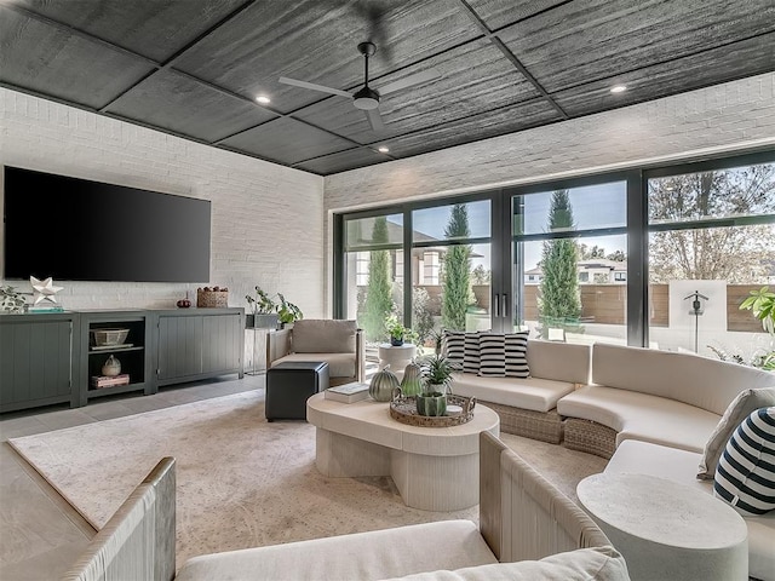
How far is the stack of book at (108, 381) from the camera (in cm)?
425.4
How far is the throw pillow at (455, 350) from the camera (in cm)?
412.9
